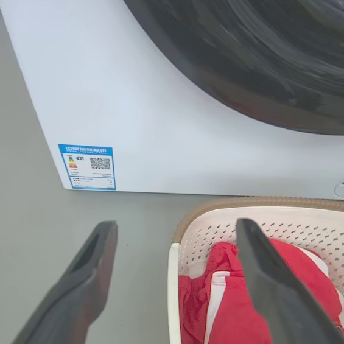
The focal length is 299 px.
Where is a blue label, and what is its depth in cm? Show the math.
Location: (87, 165)
Opposite edges: (64, 167), (114, 167)
Size in pixels = 114 - 64 = 50 px
Real size ~ 7.2 cm
Distance from the camera = focal length * real size / size in pixels = 299 * 7.2 / 50 = 43.1 cm
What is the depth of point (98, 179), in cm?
46.1
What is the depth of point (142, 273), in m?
0.438
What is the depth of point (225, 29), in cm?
24.1
